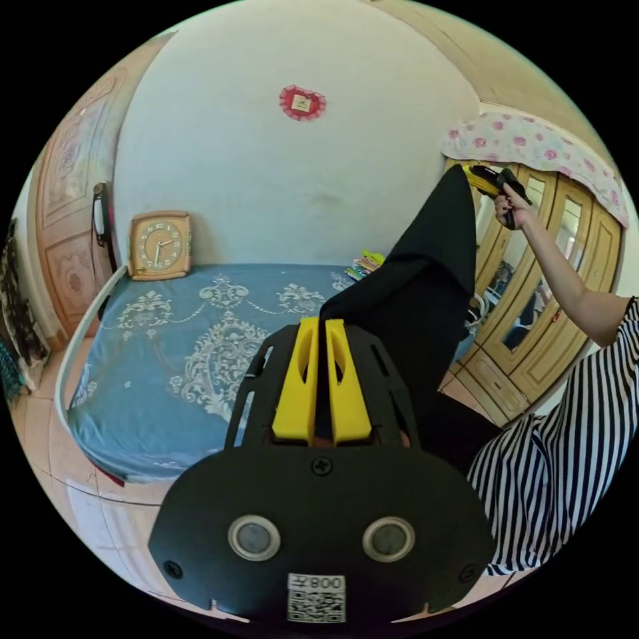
I'd like the distance from the camera to the spot at pixel <467, 365>. [cm]
=> 169.4 centimetres.
Who is nearer to the camera, the spot at pixel <254, 265> or the spot at pixel <169, 222>?
=> The spot at pixel <169, 222>.
Verify: the spot at pixel <228, 460> has smaller depth from the camera than the spot at pixel <223, 402>. (Y/N)
=> Y.
Is the spot at pixel <174, 438> or is the spot at pixel <294, 250> the farther one from the camera?
=> The spot at pixel <294, 250>.
